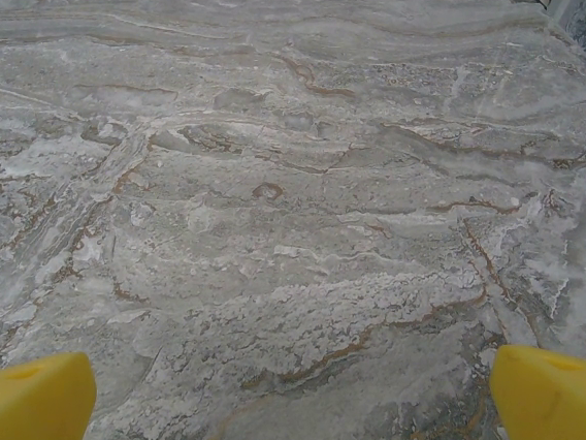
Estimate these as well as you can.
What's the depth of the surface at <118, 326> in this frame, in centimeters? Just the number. 16.0
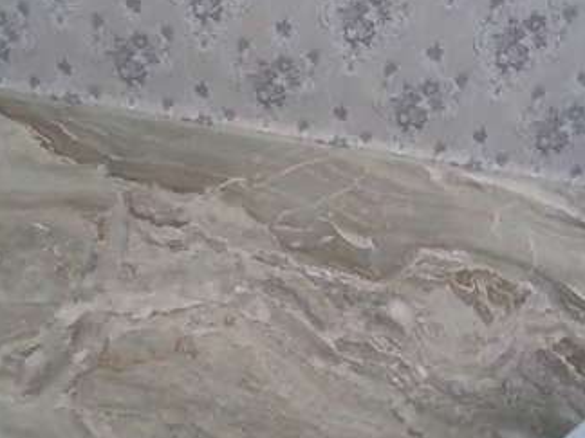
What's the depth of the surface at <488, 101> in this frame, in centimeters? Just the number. 58.7
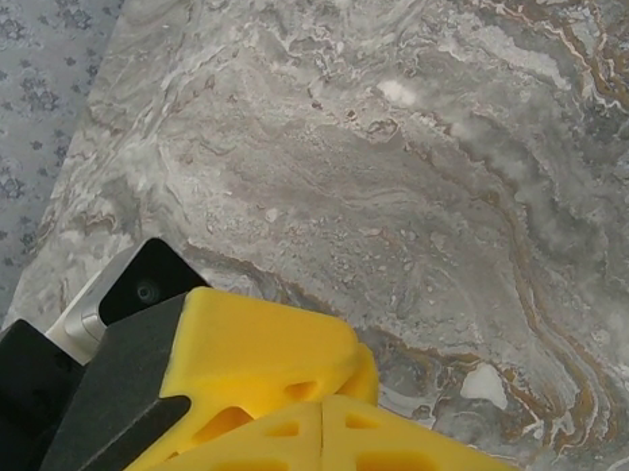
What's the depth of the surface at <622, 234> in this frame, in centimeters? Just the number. 22.2
